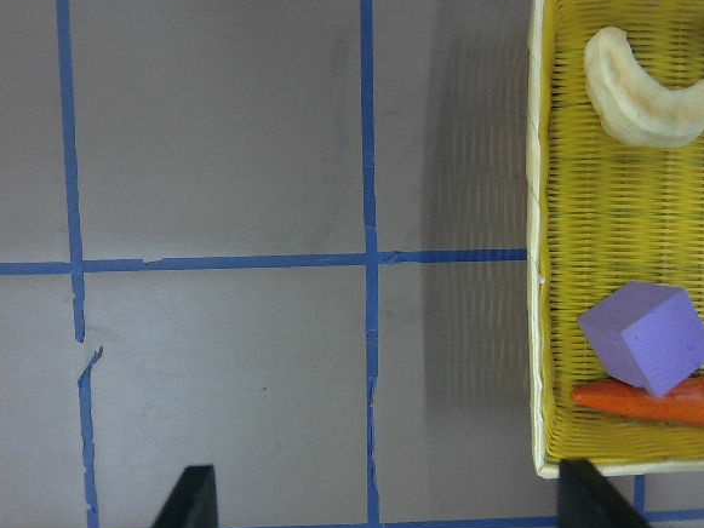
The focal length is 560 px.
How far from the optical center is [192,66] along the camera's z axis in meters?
0.455

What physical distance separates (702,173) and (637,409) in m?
0.204

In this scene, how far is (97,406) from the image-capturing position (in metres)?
0.473

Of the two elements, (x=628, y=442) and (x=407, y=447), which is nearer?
(x=628, y=442)

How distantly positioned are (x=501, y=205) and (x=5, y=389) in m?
0.446

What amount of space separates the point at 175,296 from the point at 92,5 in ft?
0.795

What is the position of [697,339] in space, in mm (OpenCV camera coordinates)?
(252, 55, 414)

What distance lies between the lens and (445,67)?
0.465 metres

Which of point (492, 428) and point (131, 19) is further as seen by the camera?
point (492, 428)

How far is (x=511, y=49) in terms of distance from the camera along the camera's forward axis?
0.466m

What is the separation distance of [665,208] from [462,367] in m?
0.215

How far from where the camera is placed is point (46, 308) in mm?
465

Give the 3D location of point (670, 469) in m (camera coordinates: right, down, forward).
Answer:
(0.238, 0.154, 0.422)

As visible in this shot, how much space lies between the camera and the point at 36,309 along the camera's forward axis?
1.526ft

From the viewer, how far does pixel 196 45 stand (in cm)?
45.4

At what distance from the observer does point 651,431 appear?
45.8 centimetres

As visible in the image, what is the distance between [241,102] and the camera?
0.459 metres

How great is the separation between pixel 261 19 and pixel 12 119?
0.217 m

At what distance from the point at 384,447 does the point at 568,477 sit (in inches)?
14.36

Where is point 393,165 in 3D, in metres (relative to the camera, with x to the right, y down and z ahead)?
(0.034, -0.082, 0.469)
